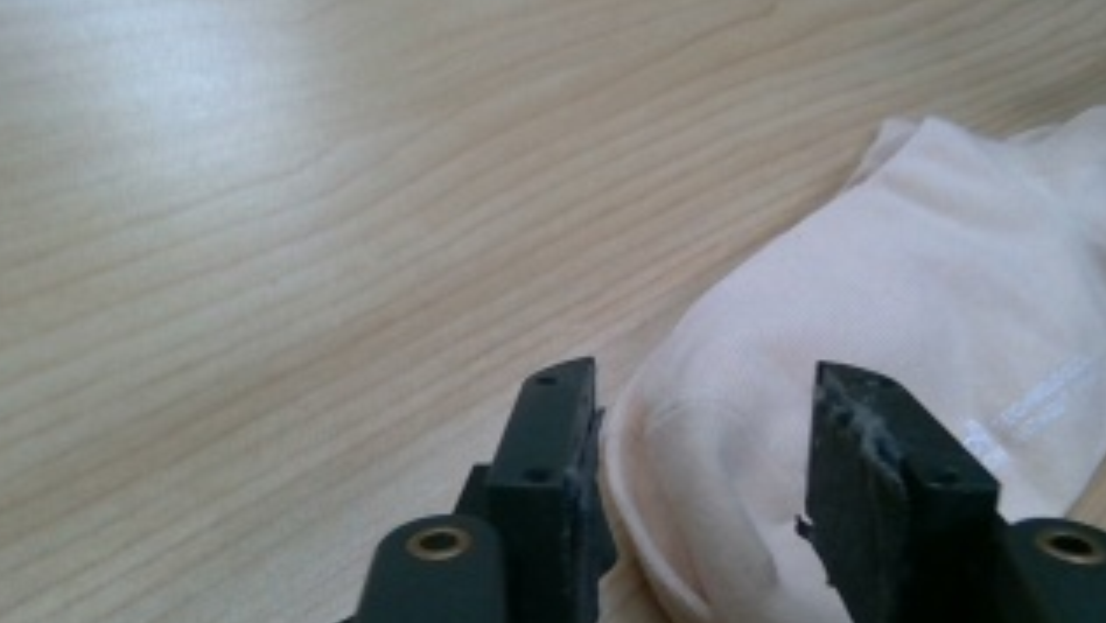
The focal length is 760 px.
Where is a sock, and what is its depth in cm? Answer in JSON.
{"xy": [957, 323], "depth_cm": 16.2}
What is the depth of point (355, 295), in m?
0.156
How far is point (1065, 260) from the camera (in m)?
0.178
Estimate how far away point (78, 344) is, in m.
0.138
